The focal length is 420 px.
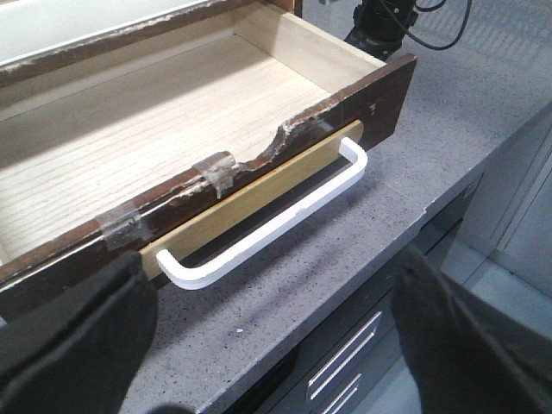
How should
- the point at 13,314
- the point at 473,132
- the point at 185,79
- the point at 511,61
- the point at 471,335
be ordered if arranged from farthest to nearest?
1. the point at 511,61
2. the point at 473,132
3. the point at 185,79
4. the point at 13,314
5. the point at 471,335

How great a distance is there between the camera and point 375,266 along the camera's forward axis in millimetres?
435

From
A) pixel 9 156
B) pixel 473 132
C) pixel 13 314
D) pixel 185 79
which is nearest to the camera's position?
pixel 13 314

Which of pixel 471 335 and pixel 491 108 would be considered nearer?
pixel 471 335

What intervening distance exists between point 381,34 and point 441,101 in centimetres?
13.1

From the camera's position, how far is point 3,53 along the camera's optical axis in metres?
0.274

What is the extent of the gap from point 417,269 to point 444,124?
513 millimetres

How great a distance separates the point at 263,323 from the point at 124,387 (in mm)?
288

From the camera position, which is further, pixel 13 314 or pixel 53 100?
pixel 53 100

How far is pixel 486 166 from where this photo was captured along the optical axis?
53.6cm

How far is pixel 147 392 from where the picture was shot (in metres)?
0.332

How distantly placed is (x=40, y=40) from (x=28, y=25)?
0.011 meters

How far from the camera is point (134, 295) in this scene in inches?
3.72

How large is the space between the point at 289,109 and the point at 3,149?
243 mm

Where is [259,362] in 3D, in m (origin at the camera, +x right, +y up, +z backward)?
(-0.015, -0.145, -0.352)

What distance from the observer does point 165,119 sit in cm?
37.9

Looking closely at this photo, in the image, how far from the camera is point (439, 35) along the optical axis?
29.04 inches

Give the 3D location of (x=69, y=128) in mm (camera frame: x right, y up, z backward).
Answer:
(-179, 52, -368)

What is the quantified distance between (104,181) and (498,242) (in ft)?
3.501

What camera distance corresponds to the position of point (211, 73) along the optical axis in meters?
0.428

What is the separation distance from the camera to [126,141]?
0.358 metres

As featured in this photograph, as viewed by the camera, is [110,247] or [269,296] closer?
[110,247]

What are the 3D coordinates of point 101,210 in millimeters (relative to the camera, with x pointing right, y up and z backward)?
(-126, -16, -306)
